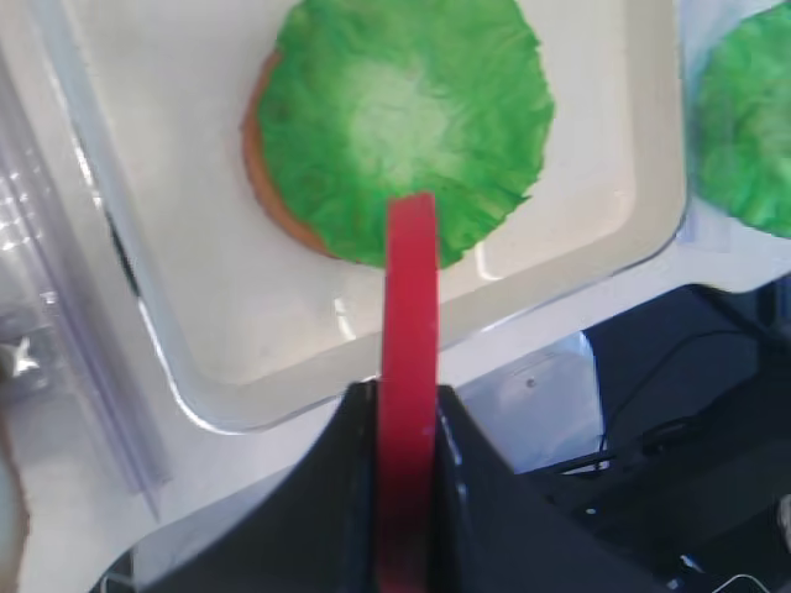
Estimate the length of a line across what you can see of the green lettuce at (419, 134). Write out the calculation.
Physical size ≈ 12.3 cm
Edge pixels: (242, 134), (549, 134)
Size in the image = 549 - 242 = 307 px
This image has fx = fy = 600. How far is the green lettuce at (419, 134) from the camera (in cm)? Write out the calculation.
Depth = focal length · physical size / size in the image = 600 · 12.3 / 307 = 24.0 cm
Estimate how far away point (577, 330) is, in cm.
32.3
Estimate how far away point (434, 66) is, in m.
0.23
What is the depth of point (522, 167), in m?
0.25
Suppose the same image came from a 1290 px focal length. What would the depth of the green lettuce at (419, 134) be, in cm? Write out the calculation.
Depth = focal length · physical size / size in the image = 1290 · 12.3 / 307 = 51.7 cm
